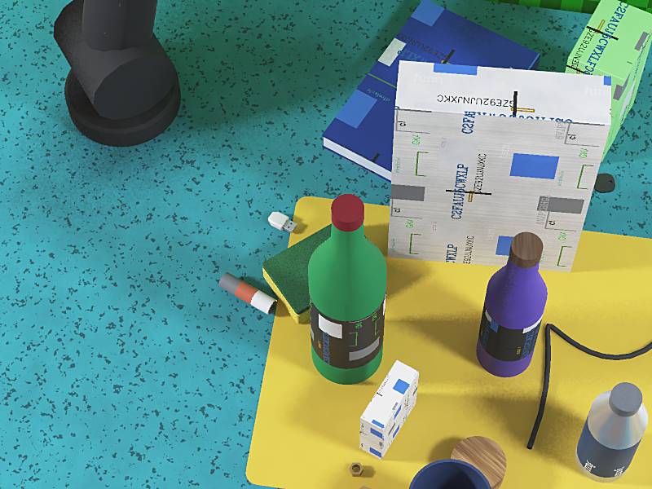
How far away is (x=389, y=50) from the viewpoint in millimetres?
1788

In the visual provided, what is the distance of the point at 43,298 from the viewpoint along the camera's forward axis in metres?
1.657

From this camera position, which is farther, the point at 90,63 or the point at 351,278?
the point at 90,63

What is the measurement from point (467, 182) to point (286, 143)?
30.0 cm

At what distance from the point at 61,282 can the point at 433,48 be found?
1.687 ft

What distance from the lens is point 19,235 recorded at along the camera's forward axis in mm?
1696

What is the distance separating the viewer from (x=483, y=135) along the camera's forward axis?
4.755 feet

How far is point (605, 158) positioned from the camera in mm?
1739

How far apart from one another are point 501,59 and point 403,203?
299 millimetres

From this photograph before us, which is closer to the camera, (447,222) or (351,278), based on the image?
(351,278)

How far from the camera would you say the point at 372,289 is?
4.721ft

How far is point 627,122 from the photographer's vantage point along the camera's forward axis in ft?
5.783

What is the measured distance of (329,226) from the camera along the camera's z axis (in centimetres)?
166.3

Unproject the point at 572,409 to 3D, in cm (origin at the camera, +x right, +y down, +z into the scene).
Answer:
(25.8, 17.3, 158.5)

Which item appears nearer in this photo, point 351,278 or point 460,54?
point 351,278

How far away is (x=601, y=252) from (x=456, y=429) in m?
0.269

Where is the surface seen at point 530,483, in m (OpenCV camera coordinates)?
(0.208, 0.244, 1.546)
